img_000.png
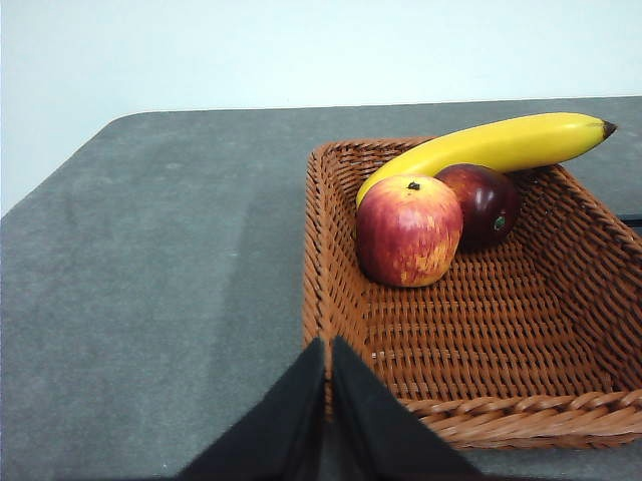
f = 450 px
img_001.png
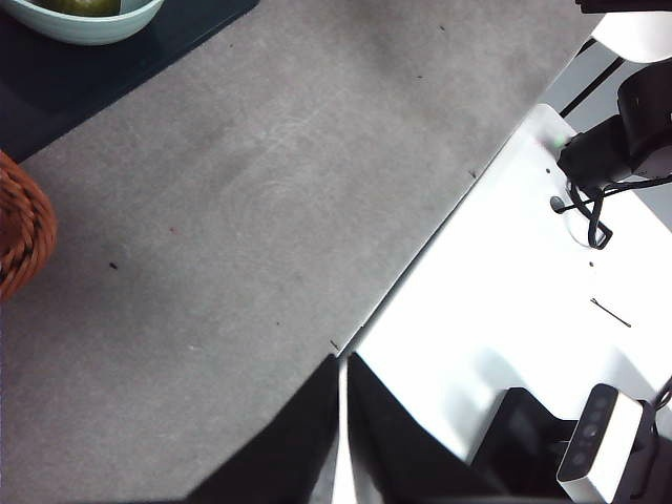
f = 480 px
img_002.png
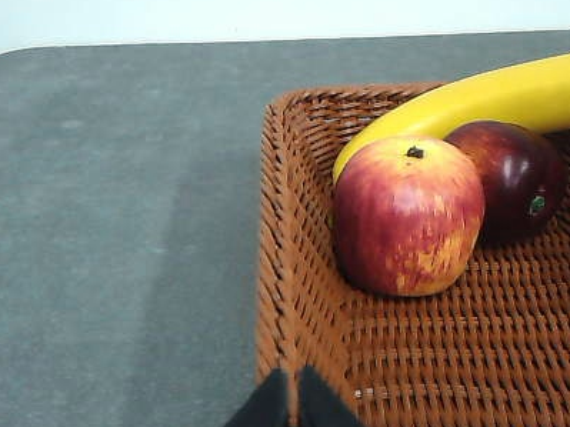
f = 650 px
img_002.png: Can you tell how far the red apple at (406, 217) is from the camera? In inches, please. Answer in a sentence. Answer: That's 10.9 inches.
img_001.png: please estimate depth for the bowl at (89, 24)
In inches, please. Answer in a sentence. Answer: The depth is 12.1 inches.
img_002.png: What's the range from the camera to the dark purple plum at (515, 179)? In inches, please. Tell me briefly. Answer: Roughly 12.6 inches.
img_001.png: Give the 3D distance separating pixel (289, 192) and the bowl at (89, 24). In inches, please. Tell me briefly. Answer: Looks like 6.7 inches.
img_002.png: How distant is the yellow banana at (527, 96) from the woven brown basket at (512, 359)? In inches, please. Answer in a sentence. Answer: It comes to 5.8 inches.
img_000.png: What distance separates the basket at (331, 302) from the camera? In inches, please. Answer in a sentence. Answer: Its depth is about 9.1 inches.
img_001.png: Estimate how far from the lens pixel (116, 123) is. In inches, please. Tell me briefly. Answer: Around 13.0 inches.
